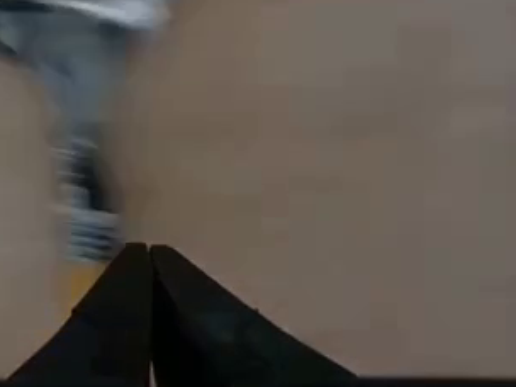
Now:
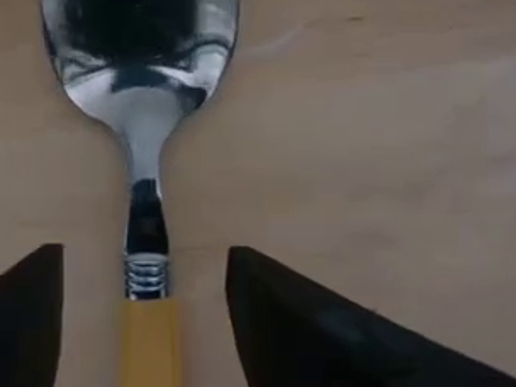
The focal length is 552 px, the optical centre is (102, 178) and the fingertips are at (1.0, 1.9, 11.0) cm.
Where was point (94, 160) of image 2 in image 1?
[18, 96]
